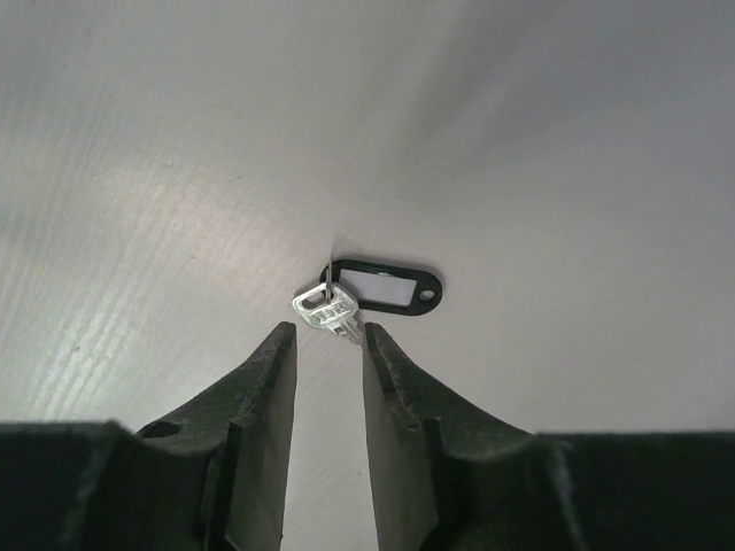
further back: the spot at pixel column 334, row 31 or the key at column 324, row 308 = key at column 324, row 308
the spot at pixel column 165, row 61 camera distance (inches) = 6.0
depth reading for the black tag at column 392, row 287 (inches) = 7.9
range to the spot at pixel column 686, row 84 (inches) = 6.4
distant one of the spot at pixel column 528, row 92, the spot at pixel column 289, row 346 = spot at pixel column 528, row 92
the black tag at column 392, row 287 to the spot at pixel column 528, row 92 straight line (inches) = 3.4
depth at the spot at pixel column 201, row 214 (inches) = 7.1
the spot at pixel column 306, row 162 depth (inches) = 6.7
